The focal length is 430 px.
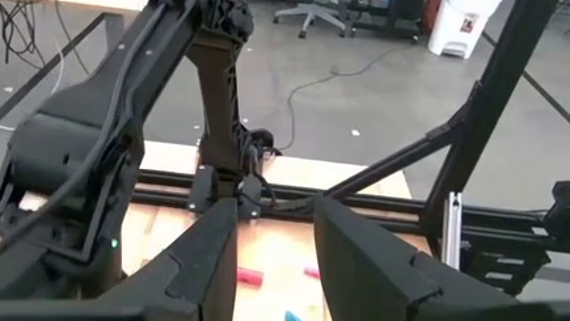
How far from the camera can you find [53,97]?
10.47 inches

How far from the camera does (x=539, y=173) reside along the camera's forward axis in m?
2.594

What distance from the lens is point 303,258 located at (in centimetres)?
69.8

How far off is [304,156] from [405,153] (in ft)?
5.584

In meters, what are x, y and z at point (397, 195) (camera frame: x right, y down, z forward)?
(0.214, 0.068, 0.846)

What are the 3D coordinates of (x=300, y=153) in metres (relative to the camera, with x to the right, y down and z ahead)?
(0.080, -0.038, 2.395)

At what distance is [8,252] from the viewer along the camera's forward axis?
0.753ft

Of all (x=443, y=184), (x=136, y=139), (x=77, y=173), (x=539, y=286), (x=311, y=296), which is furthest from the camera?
(x=539, y=286)

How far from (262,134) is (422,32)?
11.818 feet

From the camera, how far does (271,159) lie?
88.2 cm

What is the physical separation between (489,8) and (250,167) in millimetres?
3534

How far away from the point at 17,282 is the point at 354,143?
7.884 feet

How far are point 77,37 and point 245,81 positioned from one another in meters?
1.409

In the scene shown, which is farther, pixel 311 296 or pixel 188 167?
pixel 188 167

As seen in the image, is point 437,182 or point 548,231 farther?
point 548,231

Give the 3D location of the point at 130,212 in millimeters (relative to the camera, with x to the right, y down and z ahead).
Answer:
(-268, 91, 713)

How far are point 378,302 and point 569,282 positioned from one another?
2.282 m

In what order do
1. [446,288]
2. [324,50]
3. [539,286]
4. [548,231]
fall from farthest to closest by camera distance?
[324,50] > [539,286] > [548,231] > [446,288]

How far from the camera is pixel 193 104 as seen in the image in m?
2.636

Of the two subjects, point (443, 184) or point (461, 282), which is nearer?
point (461, 282)

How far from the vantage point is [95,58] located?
9.650ft

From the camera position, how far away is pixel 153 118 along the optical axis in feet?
8.028

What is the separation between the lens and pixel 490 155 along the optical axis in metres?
2.670
